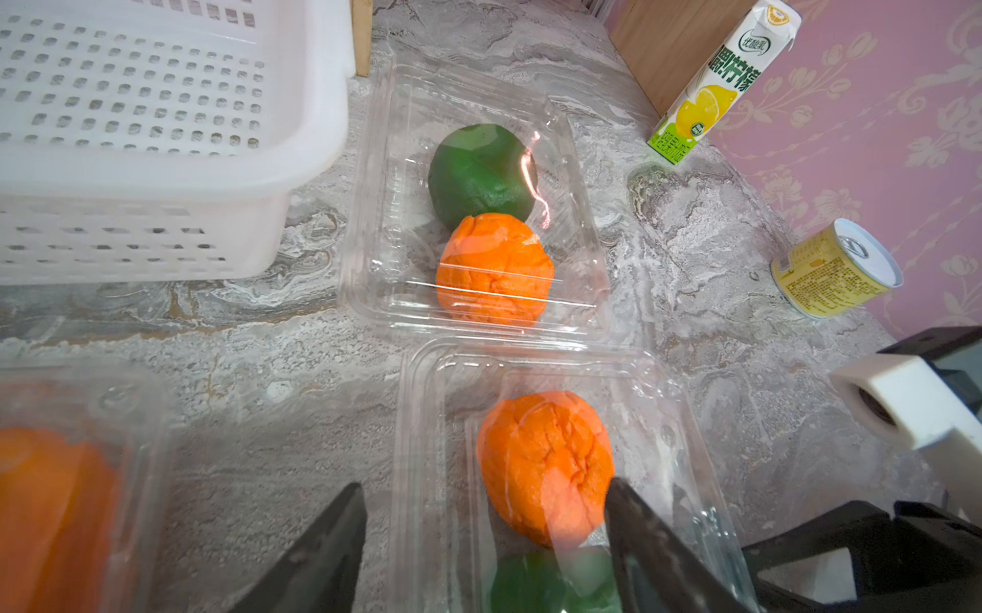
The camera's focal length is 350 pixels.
1. Which object lies further away from the lens, the yellow can at pixel x=840, y=269 or the container at pixel x=455, y=543?
a: the container b: the yellow can
b
2. Of the bright orange at pixel x=543, y=443 and the dark green fruit at pixel x=475, y=177, which has the smaller depth?
a: the dark green fruit b: the bright orange
b
3. Set the gripper width for the bright orange at pixel x=543, y=443: how wide is it?
a: 0.035 metres b: 0.059 metres
b
